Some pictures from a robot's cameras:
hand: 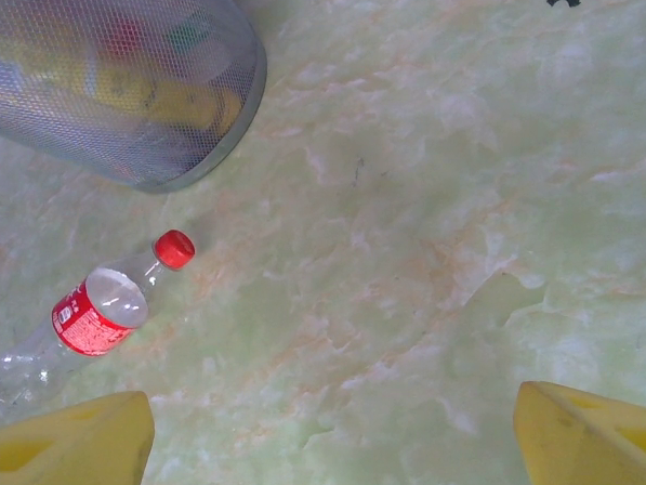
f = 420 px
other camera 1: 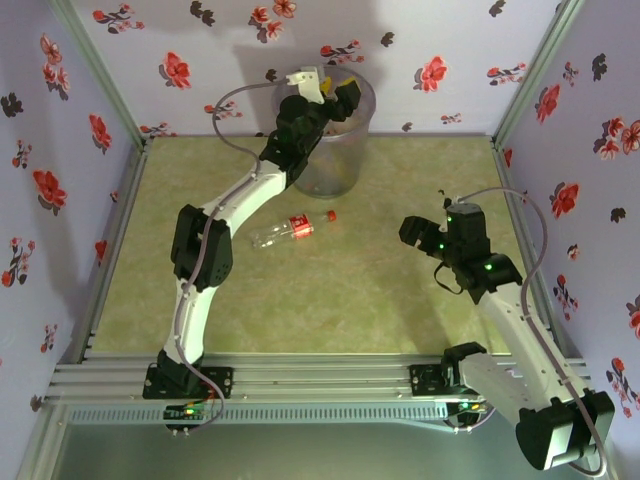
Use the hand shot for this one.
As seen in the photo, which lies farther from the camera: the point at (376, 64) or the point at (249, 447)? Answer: the point at (376, 64)
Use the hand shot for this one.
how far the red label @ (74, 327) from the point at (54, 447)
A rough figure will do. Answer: 32 centimeters
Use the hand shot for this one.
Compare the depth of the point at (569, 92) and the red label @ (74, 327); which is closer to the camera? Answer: the point at (569, 92)
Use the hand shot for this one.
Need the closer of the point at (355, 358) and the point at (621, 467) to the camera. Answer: the point at (621, 467)
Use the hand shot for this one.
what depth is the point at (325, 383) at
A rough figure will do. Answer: 29 centimeters
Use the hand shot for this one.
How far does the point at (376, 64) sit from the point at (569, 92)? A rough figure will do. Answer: 15 centimeters
